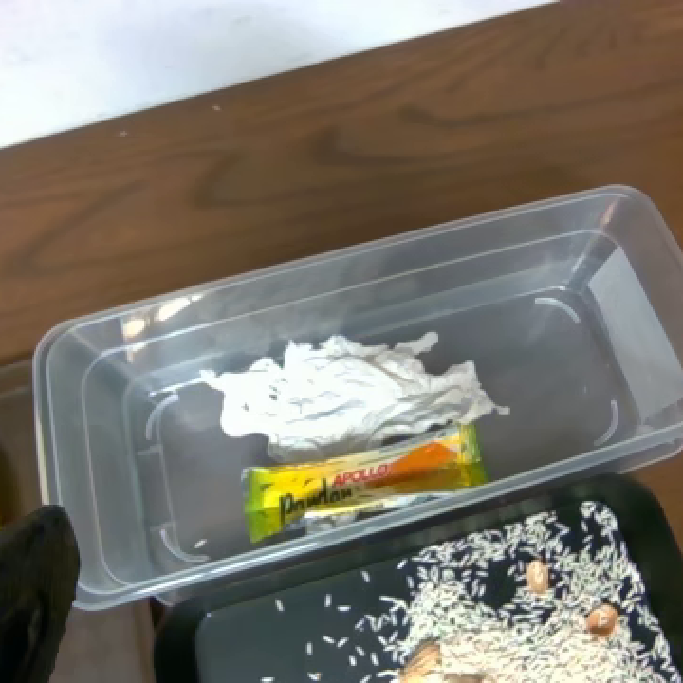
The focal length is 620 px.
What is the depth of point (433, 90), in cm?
48.2
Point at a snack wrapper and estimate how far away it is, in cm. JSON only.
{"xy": [391, 475], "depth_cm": 34.5}
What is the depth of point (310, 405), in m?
0.364
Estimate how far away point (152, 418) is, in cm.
37.5
